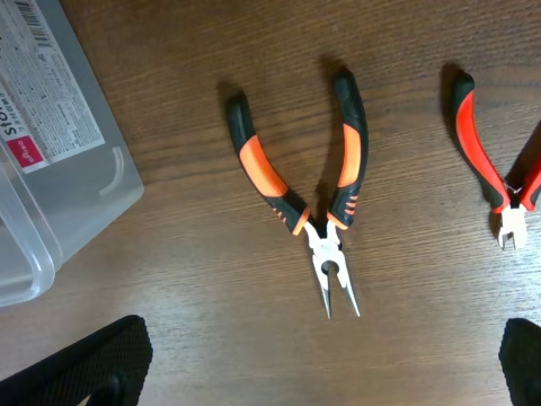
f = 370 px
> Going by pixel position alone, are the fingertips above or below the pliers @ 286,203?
below
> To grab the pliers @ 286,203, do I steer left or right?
left
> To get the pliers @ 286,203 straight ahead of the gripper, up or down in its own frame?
down
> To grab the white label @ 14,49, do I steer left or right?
left
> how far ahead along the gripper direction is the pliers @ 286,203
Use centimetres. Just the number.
13.0
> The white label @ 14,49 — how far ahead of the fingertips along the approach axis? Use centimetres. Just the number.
10.9
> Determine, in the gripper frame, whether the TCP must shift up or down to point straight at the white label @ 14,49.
up
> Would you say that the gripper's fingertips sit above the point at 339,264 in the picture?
no
